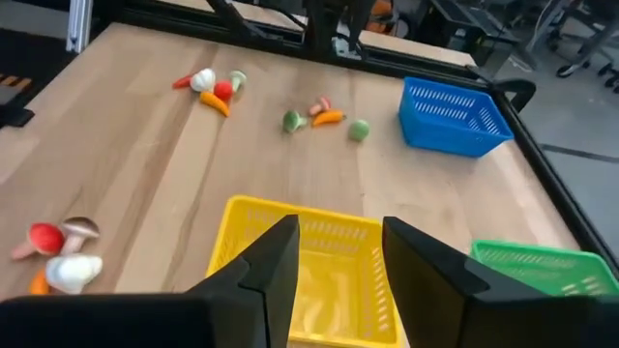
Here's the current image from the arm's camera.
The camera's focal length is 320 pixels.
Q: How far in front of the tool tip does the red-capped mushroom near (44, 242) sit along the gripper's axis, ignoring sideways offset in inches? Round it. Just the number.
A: 5
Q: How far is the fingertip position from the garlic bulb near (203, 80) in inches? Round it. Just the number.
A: 16
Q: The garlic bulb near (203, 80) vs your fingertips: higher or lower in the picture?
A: higher
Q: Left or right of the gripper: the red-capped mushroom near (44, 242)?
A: left
